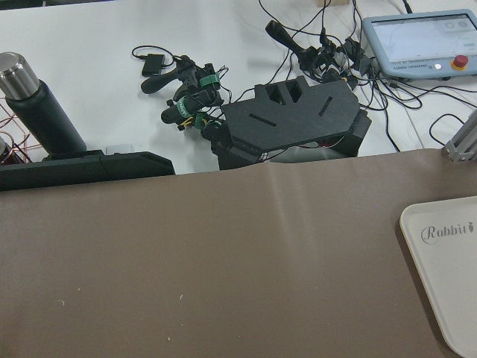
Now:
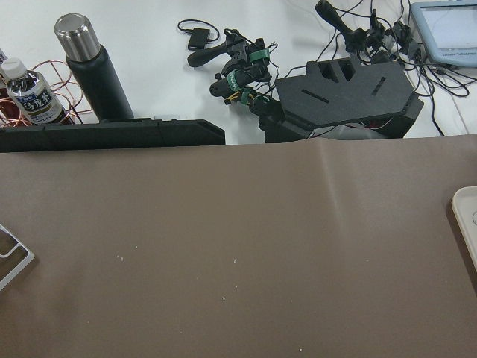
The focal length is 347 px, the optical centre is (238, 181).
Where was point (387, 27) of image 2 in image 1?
[338, 45]
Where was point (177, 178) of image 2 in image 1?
[123, 213]
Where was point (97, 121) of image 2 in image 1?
[47, 155]
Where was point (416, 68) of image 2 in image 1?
[369, 82]
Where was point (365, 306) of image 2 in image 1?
[314, 336]
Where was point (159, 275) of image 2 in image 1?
[102, 318]
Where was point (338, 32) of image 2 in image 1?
[291, 51]
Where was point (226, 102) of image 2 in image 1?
[179, 128]
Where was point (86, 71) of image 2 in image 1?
[27, 108]
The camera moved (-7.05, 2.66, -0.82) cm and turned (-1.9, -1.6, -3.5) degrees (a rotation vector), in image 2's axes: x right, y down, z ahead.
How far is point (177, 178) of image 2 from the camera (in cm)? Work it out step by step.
Same point in image 1: (123, 213)
Lens distortion: small
Corrected for the turn = (123, 213) rotated by (1.9, 1.6, 3.5) degrees = (133, 195)
Shift in x = 133 - 177 = -44 px
Pixels from centre = 133 - 238 = -105 px
Depth = (focal length * move right - pixels from centre * move ahead) / shift = (347 * (-7.05) - (-105) * (-0.82)) / (-44) = (-2446.35 - 86.1) / (-44) = -2532.45 / (-44) = 57.6 cm
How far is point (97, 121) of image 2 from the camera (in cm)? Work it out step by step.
Same point in image 1: (47, 155)
Lens distortion: small
Corrected for the turn = (47, 155) rotated by (1.9, 1.6, 3.5) degrees = (61, 133)
Shift in x = 61 - 97 = -36 px
Pixels from centre = 61 - 238 = -177 px
Depth = (focal length * move right - pixels from centre * move ahead) / shift = (347 * (-7.05) - (-177) * (-0.82)) / (-36) = (-2446.35 - 145.14) / (-36) = -2591.49 / (-36) = 72.0 cm
